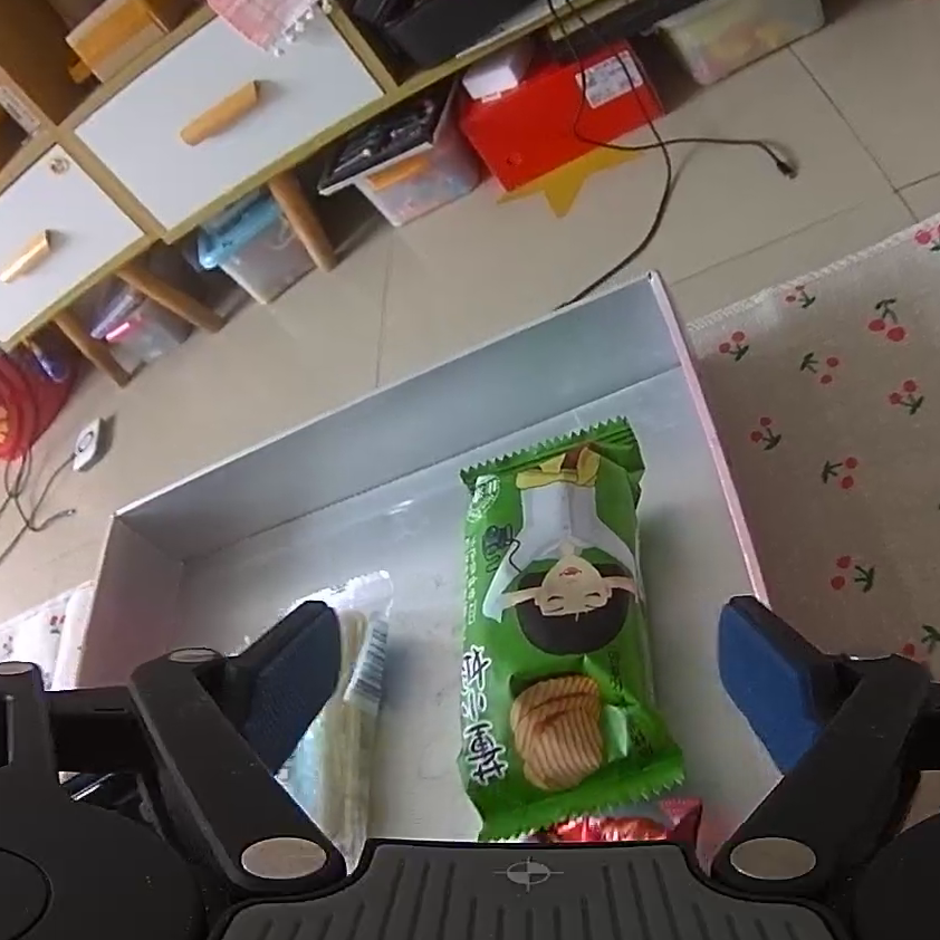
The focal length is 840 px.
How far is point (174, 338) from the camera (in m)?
1.227
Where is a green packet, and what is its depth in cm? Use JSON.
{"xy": [562, 729], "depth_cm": 19.3}
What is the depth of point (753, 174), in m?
0.833
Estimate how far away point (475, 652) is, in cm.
20.9
